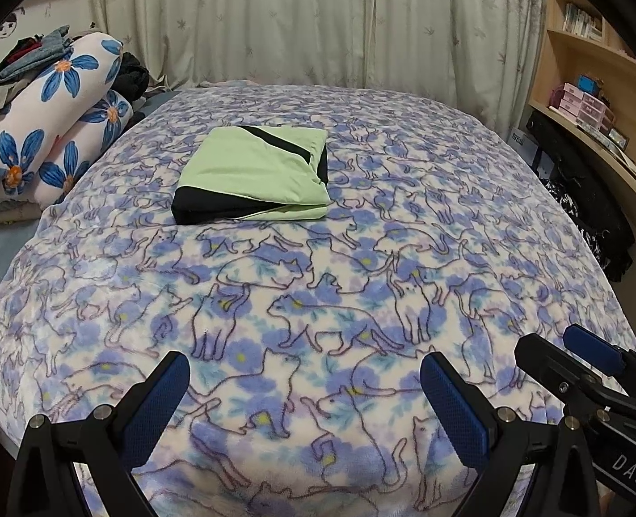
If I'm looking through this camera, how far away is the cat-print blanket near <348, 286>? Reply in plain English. Roughly 36.3 cm from the viewpoint.
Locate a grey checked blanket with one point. I don't see any grey checked blanket in this image.
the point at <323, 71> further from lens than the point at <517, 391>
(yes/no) yes
